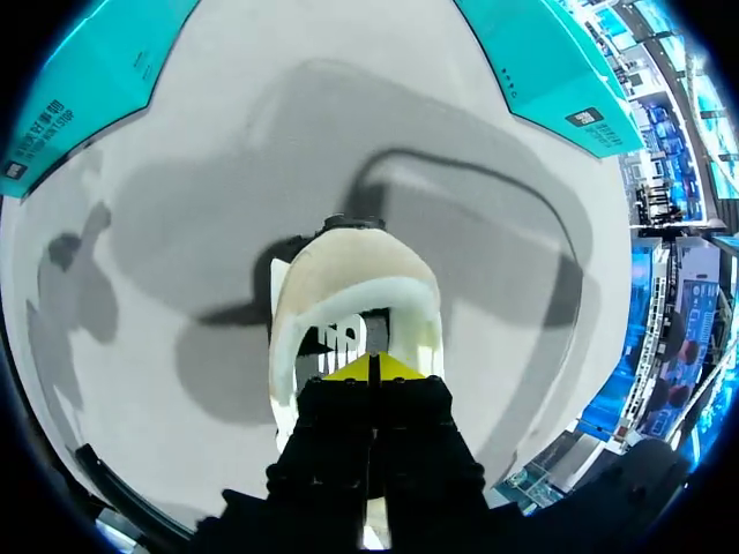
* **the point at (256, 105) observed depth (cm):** 15
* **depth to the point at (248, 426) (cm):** 16
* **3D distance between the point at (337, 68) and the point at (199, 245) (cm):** 19
